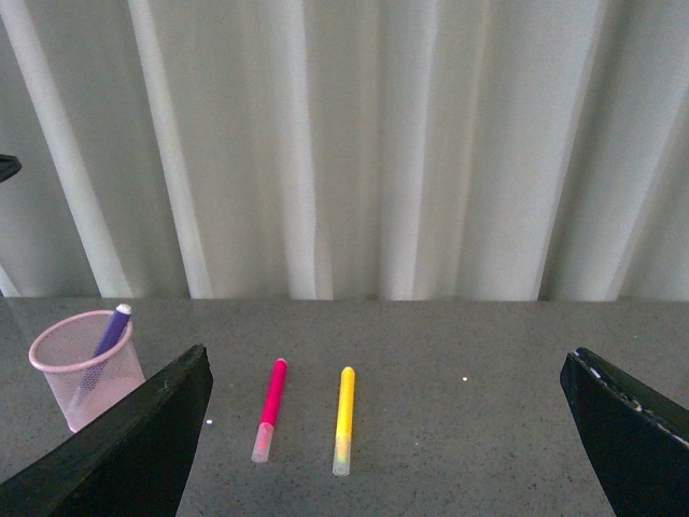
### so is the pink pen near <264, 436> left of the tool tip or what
yep

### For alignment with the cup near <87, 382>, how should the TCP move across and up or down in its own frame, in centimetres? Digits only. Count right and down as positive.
(-25.0, 22.6)

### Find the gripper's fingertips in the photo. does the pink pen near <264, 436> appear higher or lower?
lower

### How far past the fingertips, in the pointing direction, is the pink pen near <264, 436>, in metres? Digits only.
0.206

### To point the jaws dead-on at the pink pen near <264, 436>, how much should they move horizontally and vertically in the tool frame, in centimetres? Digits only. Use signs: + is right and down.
(-8.9, 29.3)

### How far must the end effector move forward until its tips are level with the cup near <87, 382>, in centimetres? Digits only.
21.2

